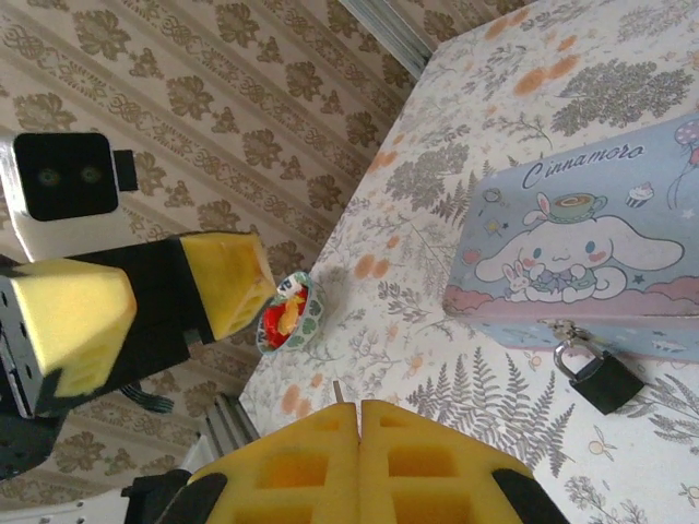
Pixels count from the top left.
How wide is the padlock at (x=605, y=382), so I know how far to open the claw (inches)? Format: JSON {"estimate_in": 1.2}
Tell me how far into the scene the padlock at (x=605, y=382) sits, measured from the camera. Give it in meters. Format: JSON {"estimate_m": 0.261}
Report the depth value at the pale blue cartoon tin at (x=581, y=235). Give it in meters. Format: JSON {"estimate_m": 0.264}
